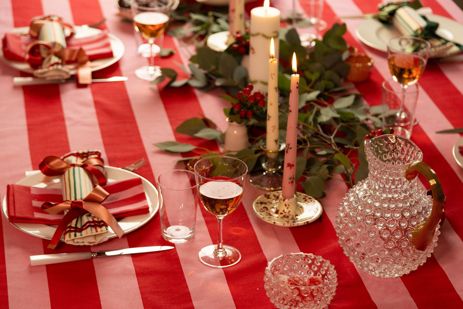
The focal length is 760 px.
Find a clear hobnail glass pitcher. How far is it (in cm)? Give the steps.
Pixel: (391, 210)
Edge pixels: (381, 276), (402, 137)
Span in the image = sqrt((402 - 381)**2 + (276 - 137)**2) = 141 px
Actual span ~ 20.0 cm
Depth = focal length * actual span / span in the image = 760 * 20.0 / 141 = 107.8 cm
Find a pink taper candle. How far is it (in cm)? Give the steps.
Pixel: (291, 136)
Edge pixels: (288, 197), (295, 54)
Span in the image = sqrt((295 - 288)**2 + (197 - 54)**2) = 143 px
Actual span ~ 22.7 cm
Depth = focal length * actual span / span in the image = 760 * 22.7 / 143 = 120.6 cm
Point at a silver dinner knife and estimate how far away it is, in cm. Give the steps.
Pixel: (91, 255)
Edge pixels: (30, 260), (172, 247)
Span in the image = sqrt((172 - 30)**2 + (260 - 247)**2) = 143 px
Actual span ~ 21.8 cm
Depth = focal length * actual span / span in the image = 760 * 21.8 / 143 = 115.9 cm
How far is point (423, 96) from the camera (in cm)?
164.1
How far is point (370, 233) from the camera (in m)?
1.079
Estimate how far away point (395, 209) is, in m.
1.069
